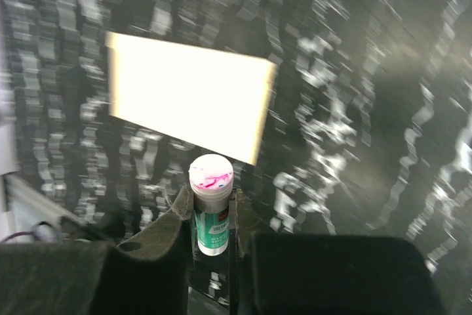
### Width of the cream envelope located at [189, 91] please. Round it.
11 centimeters

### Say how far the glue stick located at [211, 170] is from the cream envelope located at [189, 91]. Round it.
23 centimeters

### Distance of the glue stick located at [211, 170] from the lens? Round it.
13 centimeters

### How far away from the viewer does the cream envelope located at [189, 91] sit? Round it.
33 centimeters

